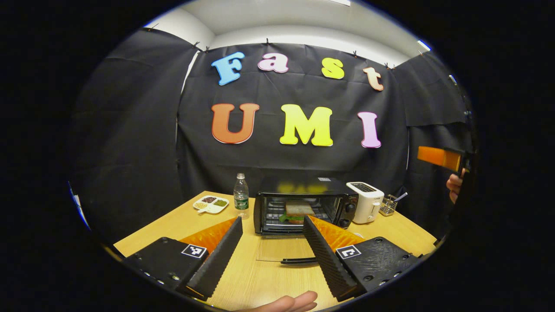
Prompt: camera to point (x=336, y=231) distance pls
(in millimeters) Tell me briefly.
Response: Maybe 100 millimeters.

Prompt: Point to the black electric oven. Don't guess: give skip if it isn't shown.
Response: (x=303, y=190)

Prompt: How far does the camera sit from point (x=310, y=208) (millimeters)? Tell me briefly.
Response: Its depth is about 474 millimeters.

